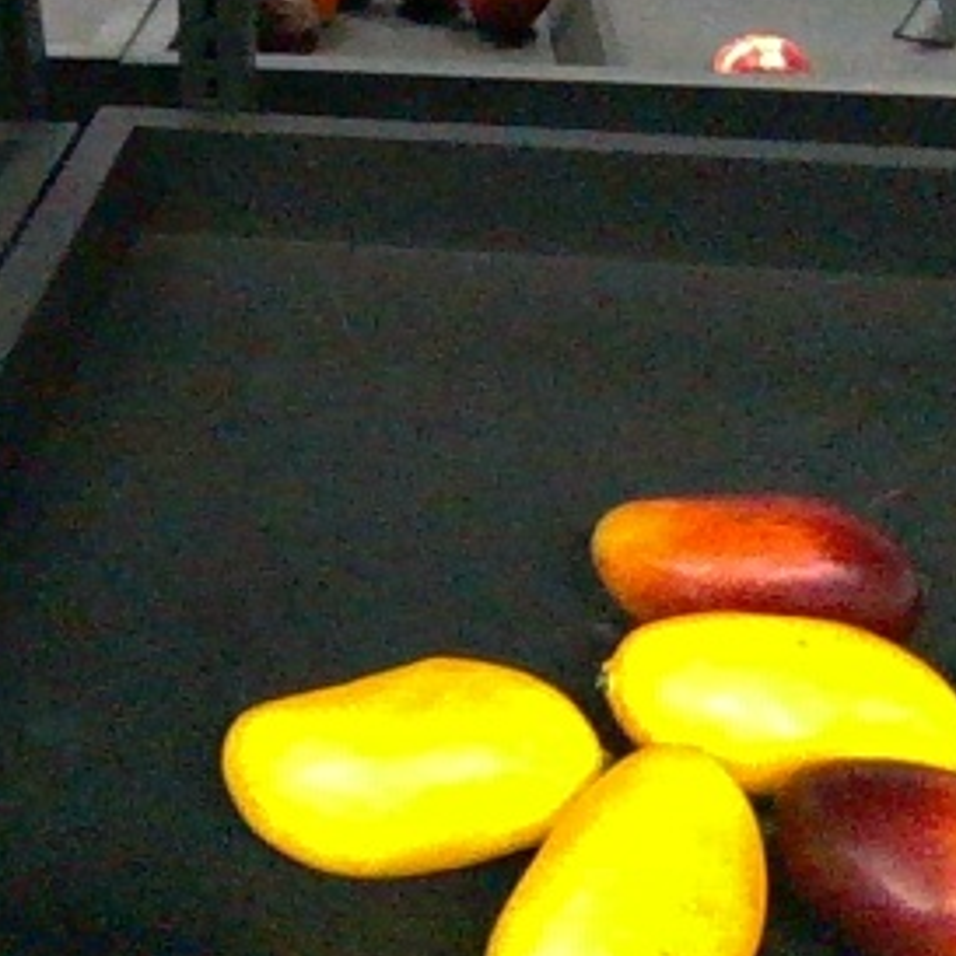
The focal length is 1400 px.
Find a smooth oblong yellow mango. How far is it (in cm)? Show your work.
Location: (425, 765)
Edges: (242, 816), (590, 723)
Span in pixels = √((590 - 242)² + (816 - 723)²) = 360 px
Physical span ≈ 12.1 cm
Distance from the camera = focal length · physical span / span in pixels = 1400 · 12.1 / 360 = 47.1 cm
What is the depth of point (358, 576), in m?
0.595
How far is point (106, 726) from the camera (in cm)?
52.9
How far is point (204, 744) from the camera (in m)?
0.520
